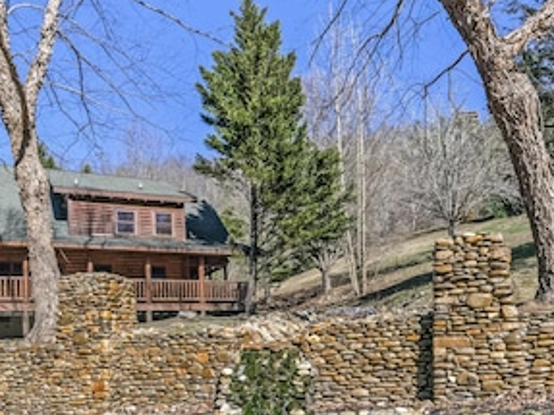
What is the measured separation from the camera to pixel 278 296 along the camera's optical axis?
94.0ft

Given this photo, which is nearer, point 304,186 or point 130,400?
point 130,400

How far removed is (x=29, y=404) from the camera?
747cm

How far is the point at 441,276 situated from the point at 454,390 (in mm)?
1222

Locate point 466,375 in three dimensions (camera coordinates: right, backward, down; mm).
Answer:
(2015, -5951, 1792)

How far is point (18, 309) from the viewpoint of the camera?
18.9 meters

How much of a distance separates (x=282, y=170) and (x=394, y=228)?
14191mm

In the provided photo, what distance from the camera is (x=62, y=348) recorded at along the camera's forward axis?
7610mm

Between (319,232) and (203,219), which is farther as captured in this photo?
(203,219)

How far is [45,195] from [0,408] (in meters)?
3.25

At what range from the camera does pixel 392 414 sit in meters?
5.71

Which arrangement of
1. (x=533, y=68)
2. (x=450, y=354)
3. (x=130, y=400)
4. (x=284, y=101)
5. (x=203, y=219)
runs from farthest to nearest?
(x=203, y=219) > (x=284, y=101) > (x=533, y=68) > (x=130, y=400) > (x=450, y=354)

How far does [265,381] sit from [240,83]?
1703 cm

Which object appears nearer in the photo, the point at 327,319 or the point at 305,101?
the point at 327,319

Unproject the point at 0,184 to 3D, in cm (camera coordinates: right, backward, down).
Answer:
(-1082, -2366, -81)

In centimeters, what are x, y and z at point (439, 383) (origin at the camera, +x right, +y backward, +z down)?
(174, -600, 189)

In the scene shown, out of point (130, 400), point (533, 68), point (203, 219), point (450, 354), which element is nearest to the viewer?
point (450, 354)

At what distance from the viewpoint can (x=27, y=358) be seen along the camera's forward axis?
7.66 meters

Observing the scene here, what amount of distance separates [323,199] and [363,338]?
15.3m

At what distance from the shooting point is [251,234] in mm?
22145

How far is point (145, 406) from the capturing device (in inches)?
285

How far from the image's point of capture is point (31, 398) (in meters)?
7.50

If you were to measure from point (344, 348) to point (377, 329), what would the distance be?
1.53 ft
